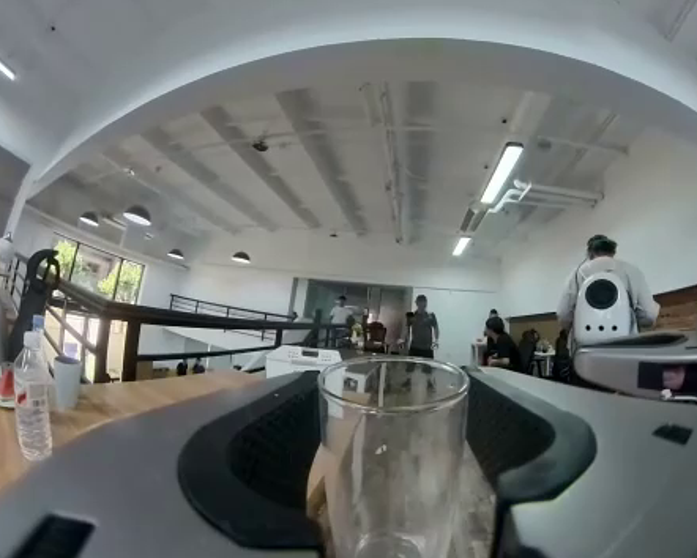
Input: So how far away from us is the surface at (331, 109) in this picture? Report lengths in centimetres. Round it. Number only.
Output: 269
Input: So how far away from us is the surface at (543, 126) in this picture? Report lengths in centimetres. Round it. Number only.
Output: 180
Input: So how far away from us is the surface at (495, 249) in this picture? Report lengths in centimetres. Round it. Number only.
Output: 567
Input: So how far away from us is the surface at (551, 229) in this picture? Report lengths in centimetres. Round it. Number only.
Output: 335
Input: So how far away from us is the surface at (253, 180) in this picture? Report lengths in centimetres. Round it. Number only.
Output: 497
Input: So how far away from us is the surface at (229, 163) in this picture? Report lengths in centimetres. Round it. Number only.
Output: 439
